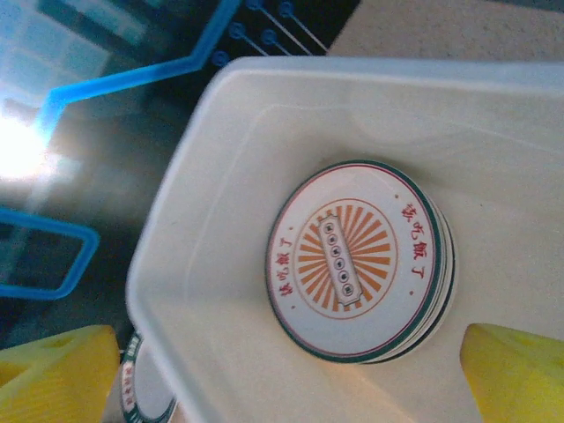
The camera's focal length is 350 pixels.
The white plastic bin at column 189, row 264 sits 0.325 m from the camera.
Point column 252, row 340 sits 0.308 m from the camera.
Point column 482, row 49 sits 0.324 m from the camera.
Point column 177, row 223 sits 0.309 m from the camera.
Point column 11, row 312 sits 0.473 m from the camera.
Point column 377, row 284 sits 0.289 m from the camera.
